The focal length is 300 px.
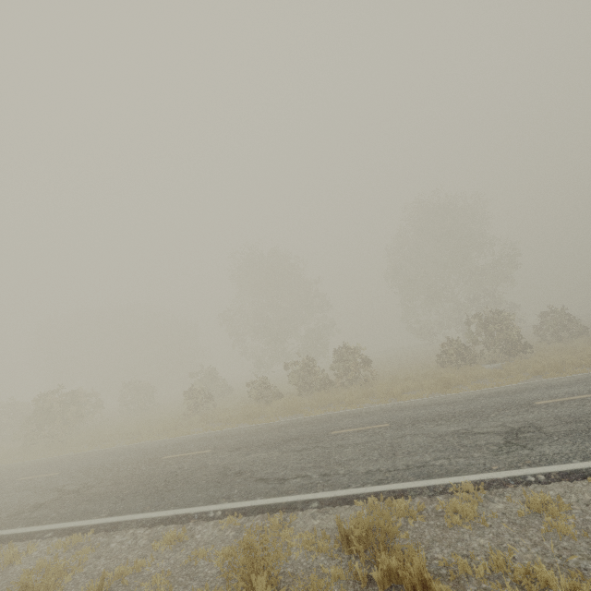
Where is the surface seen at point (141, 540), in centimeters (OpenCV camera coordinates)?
(-287, 458, 552)

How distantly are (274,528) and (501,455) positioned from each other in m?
4.53

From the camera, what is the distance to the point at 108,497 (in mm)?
7496

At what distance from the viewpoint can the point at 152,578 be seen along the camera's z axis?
14.1ft

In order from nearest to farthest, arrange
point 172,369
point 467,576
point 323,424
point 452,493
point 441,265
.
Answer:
point 467,576 < point 452,493 < point 323,424 < point 441,265 < point 172,369

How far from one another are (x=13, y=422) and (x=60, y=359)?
25.1m

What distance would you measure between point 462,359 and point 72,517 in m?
19.9

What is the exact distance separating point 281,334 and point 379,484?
3373 centimetres

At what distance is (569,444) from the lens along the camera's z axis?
5.70 m

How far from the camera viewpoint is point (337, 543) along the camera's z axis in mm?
4340

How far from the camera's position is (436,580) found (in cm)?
338

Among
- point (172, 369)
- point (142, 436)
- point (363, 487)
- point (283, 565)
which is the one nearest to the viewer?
point (283, 565)

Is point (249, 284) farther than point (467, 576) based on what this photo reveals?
Yes

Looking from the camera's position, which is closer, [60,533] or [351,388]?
[60,533]

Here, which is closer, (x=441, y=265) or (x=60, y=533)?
(x=60, y=533)

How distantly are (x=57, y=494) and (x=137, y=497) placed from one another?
3.25 meters

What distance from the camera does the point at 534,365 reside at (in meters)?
14.3

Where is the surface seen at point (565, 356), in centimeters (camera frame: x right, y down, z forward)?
(1301, 296, 1423)

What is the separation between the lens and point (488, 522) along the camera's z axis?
4270 mm

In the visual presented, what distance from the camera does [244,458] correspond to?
8.38 meters
